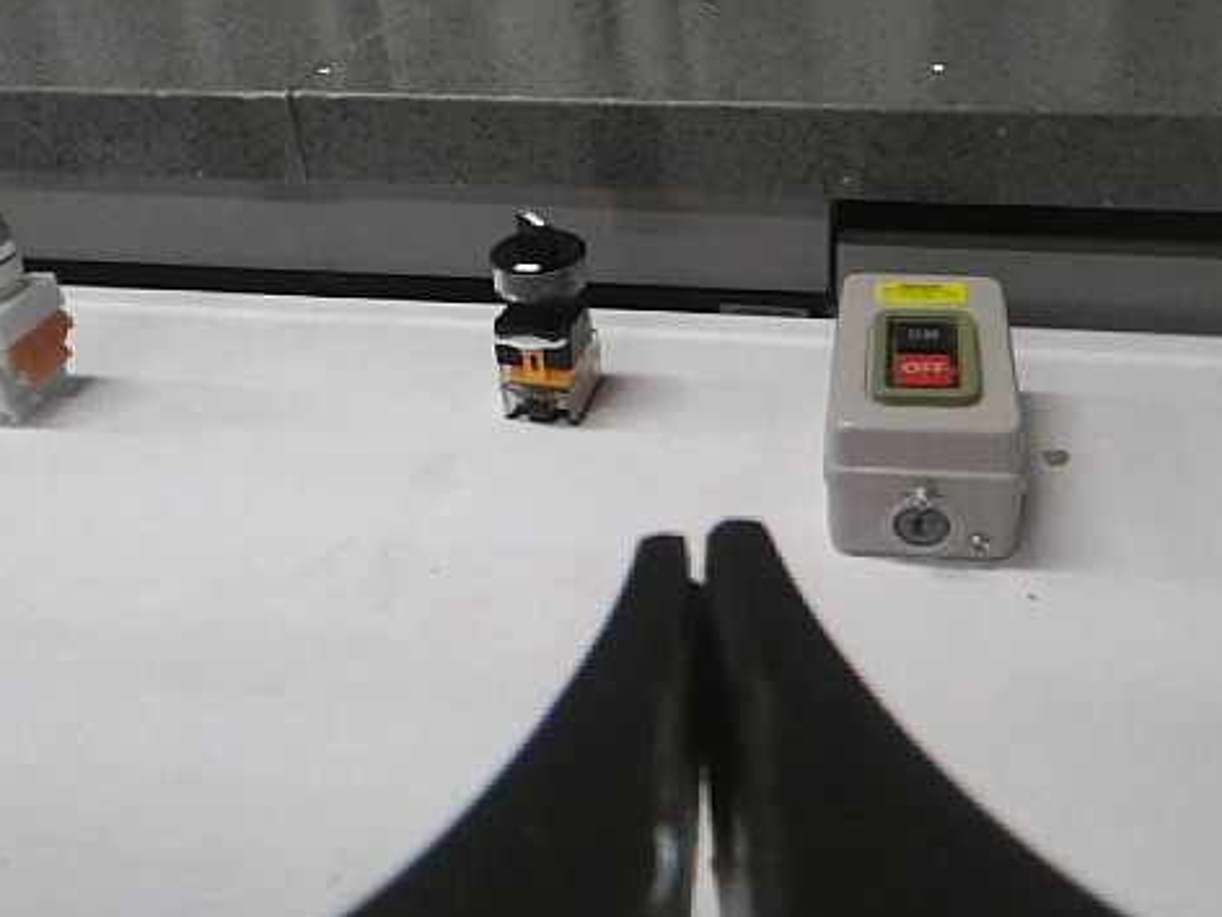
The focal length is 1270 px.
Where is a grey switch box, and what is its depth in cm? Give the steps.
Location: (925, 444)
Endpoints: (827, 417), (1021, 417)
Size in pixels = 1021 - 827 = 194 px
Real size ≈ 5.6 cm
Distance = focal length × real size / size in pixels = 1270 × 5.6 / 194 = 36.7 cm
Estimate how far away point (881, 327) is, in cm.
42.1
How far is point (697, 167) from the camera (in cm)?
50.4
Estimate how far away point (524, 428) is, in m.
0.469
